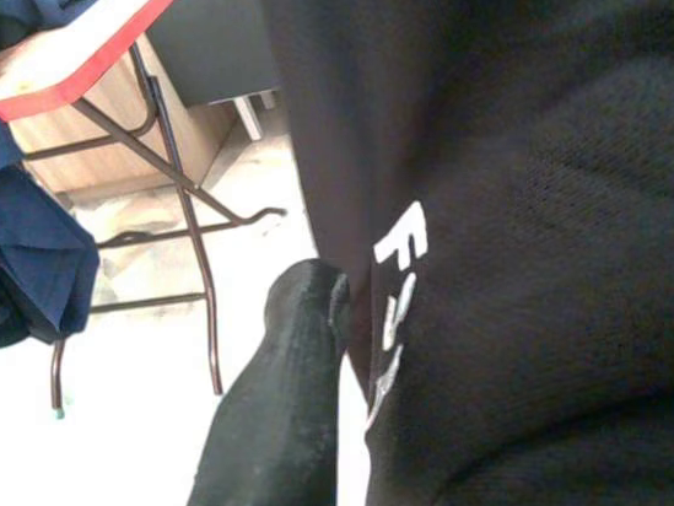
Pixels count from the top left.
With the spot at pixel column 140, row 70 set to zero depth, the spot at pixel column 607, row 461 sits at -31.2 inches.
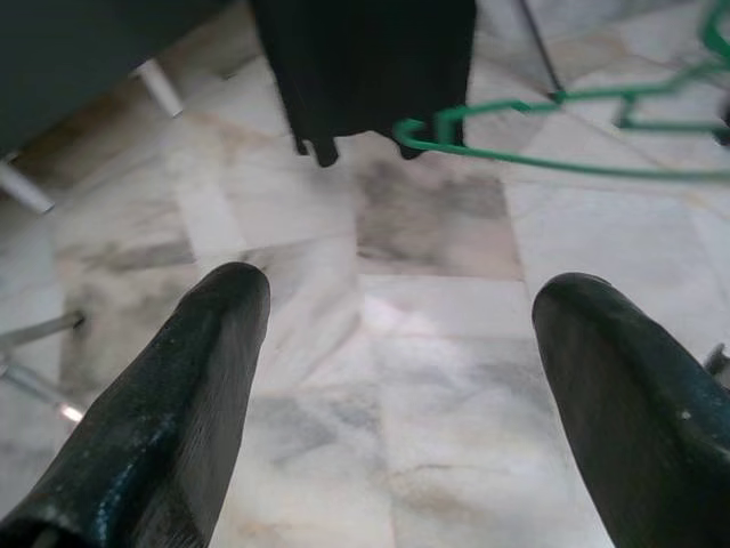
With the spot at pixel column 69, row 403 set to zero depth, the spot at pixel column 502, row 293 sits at 6.9 inches.
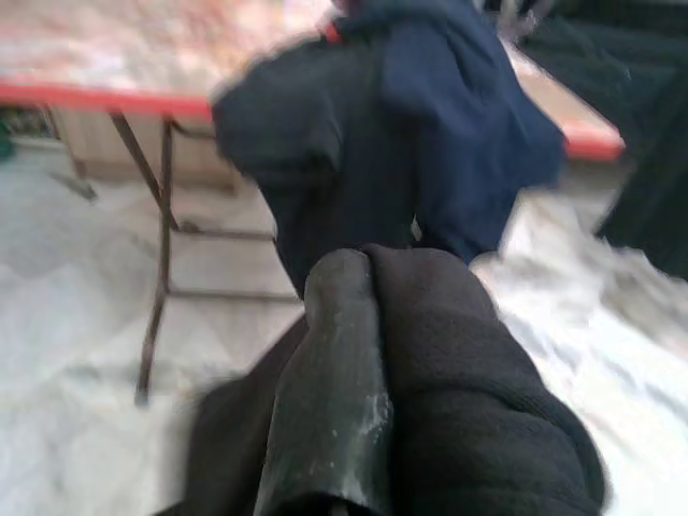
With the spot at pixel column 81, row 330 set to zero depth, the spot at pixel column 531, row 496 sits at -35.6 inches.
